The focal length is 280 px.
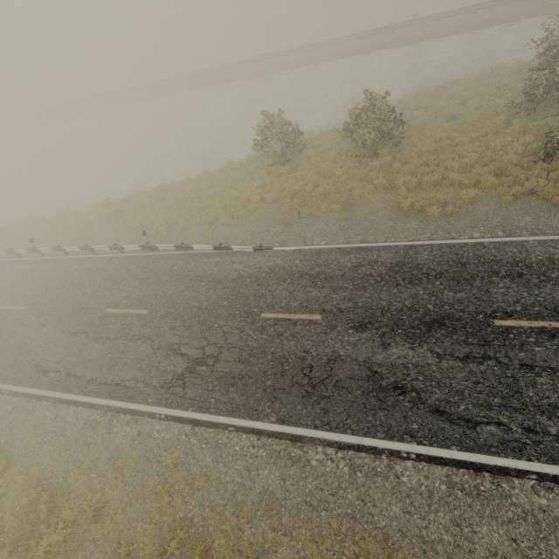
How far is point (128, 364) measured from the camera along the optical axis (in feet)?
34.4

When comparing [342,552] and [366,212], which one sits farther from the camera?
[366,212]

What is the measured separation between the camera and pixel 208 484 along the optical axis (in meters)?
7.67

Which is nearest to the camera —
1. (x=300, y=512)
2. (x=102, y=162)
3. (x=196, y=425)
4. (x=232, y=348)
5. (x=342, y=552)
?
(x=342, y=552)

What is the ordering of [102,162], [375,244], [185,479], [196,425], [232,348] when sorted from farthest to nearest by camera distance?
1. [102,162]
2. [375,244]
3. [232,348]
4. [196,425]
5. [185,479]

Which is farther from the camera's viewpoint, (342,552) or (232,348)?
(232,348)

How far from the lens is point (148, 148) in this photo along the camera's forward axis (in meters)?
26.6

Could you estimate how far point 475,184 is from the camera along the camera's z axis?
1271 cm

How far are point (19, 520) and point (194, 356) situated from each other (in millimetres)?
6544

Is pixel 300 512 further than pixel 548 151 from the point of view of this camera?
No

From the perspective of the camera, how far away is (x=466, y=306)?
8867 mm

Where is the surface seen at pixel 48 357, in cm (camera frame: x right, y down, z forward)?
(-962, 326, 1164)

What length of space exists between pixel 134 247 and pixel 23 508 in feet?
34.3

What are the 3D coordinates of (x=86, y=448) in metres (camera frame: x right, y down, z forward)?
(-6.26, 5.49, 9.08)

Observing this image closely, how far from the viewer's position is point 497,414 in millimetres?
6996

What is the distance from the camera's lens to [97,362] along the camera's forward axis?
10906 mm

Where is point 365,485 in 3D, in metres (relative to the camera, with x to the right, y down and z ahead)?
(2.12, 5.07, 6.89)

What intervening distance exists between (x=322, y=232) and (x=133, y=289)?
922 centimetres

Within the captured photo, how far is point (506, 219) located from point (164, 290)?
14.4m
